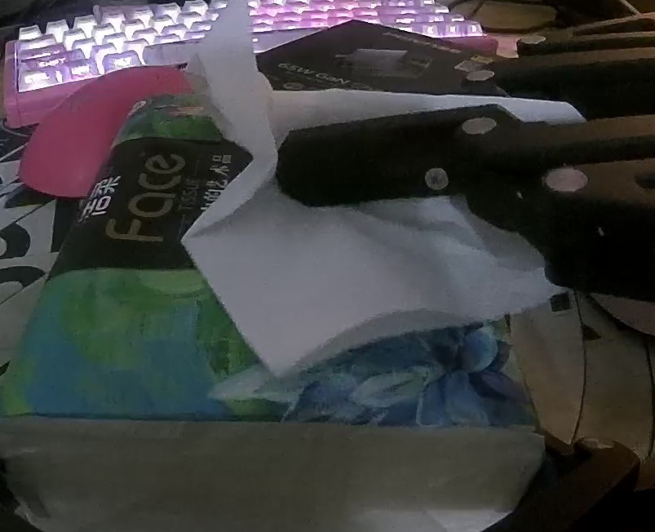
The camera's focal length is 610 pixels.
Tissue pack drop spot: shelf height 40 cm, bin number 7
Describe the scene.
A black gripper reaches in from the right, at a white tissue coming out of a colorful tissue pack. Behind the pack are a rounded pink mouse and a pink keyboard with lit keys. The setting is a dim, cluttered desk.
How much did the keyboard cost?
The photo can't show what the keyboard cost.
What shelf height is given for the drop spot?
40 cm
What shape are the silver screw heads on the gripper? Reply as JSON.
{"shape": "round"}
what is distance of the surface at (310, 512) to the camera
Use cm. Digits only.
10.1
